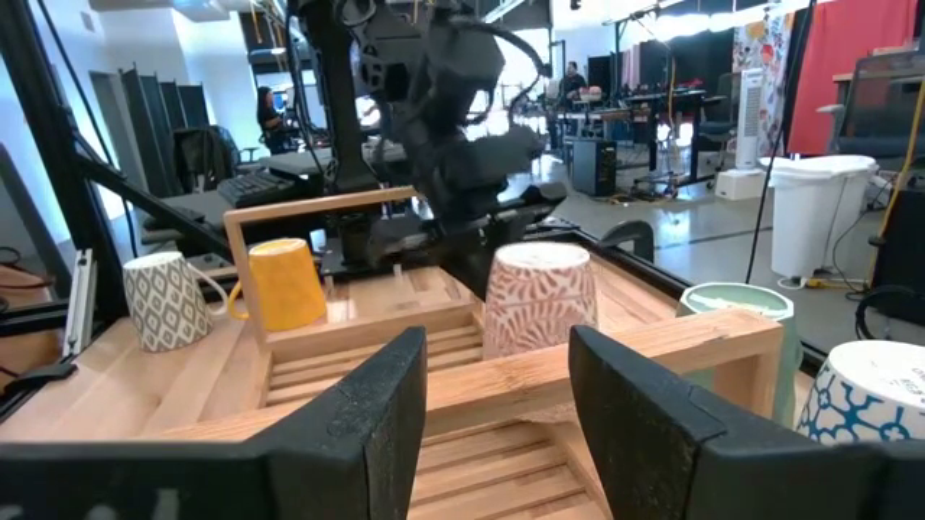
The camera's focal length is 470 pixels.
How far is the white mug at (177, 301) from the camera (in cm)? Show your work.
Actual size ≈ 11.5 cm
Edge pixels: (161, 253), (191, 342)
Size in pixels = √((191 − 161)² + (342 − 253)²) = 94 px
Depth = focal length × actual size / size in pixels = 470 × 11.5 / 94 = 57.5 cm
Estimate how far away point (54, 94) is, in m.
0.591
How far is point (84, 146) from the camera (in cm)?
62.1
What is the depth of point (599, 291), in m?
0.602
